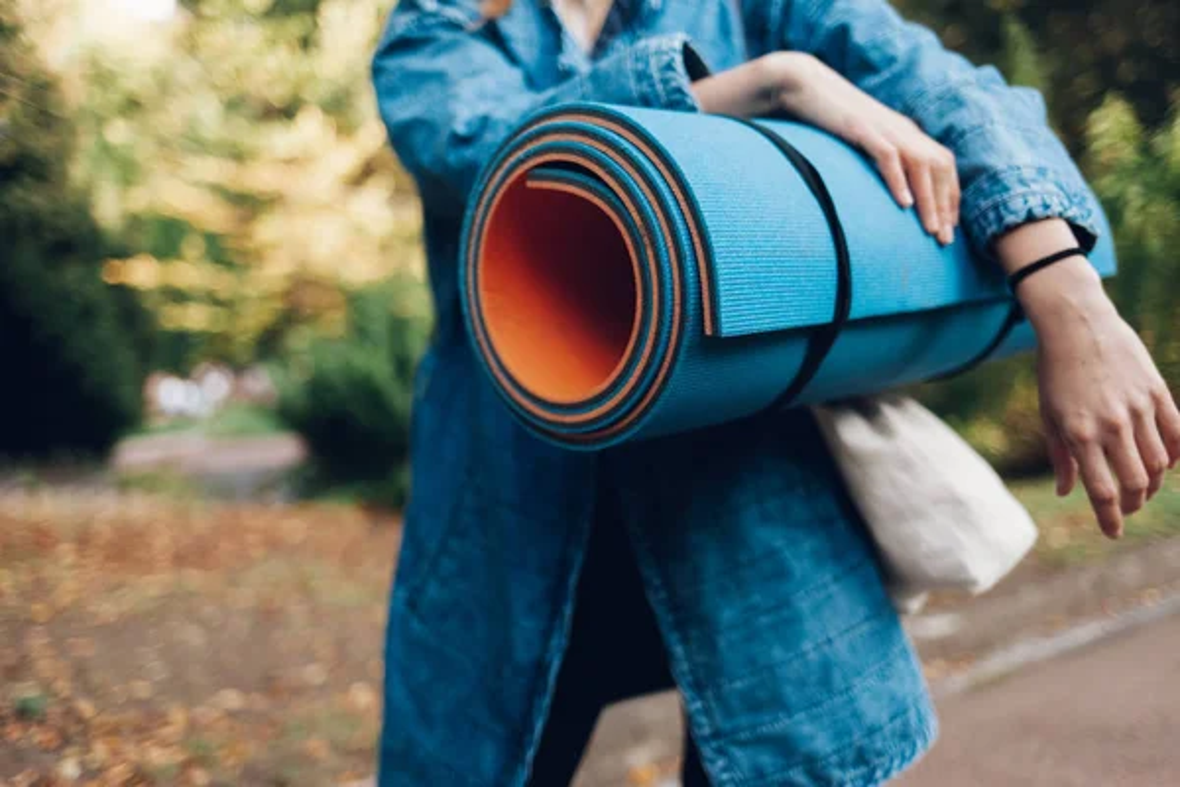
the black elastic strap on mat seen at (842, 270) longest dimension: 0.172 m
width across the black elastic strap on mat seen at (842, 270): 0.009 m
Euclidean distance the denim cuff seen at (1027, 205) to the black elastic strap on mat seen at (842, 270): 0.144 m
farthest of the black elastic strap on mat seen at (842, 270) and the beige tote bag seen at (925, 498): The beige tote bag
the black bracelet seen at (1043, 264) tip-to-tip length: 0.055 m
